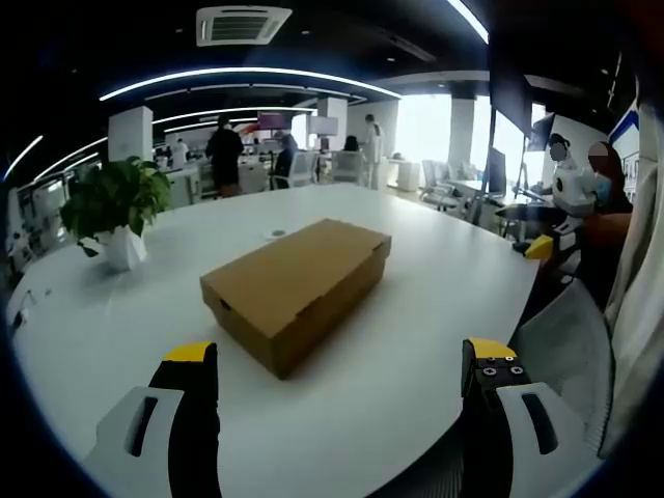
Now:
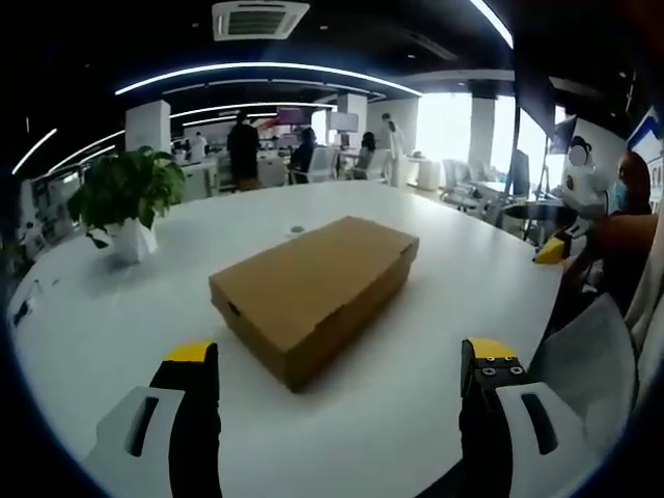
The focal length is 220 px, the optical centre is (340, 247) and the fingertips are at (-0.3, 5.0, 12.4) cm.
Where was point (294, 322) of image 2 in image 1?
[278, 313]
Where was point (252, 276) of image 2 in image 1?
[239, 275]
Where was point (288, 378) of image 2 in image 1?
[275, 365]
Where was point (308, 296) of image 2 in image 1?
[289, 290]
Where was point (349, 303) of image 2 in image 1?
[325, 295]
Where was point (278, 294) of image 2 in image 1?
[263, 289]
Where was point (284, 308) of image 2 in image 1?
[269, 301]
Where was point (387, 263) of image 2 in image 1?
[360, 259]
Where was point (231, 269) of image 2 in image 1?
[220, 269]
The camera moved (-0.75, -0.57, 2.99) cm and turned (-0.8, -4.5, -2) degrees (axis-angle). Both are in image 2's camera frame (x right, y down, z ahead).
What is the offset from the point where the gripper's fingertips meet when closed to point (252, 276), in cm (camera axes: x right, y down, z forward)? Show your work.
In image 1: (239, 275)
Lens distortion: small
Corrected for the turn = (239, 275) rotated by (0.8, 4.5, 2) degrees = (259, 268)
Disparity in y = 268 - 276 = -8 px, too small to triangulate
Depth by eye ≈ 24.6 cm
Right of the camera ≈ -10.4 cm
Down from the camera ≈ 3.5 cm
Offset = (right, down, depth) - fingertips = (-10.4, 3.5, 24.6) - (-0.3, 5.0, 12.4) = (-10.1, -1.5, 12.2) cm
Would the fingertips close on that exact spot? no
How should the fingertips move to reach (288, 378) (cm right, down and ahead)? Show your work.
In image 1: (275, 365)
Lens distortion: too large to triangulate
Depth by eye ≈ 18.3 cm
Right of the camera ≈ -5.0 cm
Down from the camera ≈ 12.8 cm
Offset = (right, down, depth) - fingertips = (-5.0, 12.8, 18.3) - (-0.3, 5.0, 12.4) = (-4.7, 7.8, 5.9) cm
Would the fingertips close on that exact spot? no
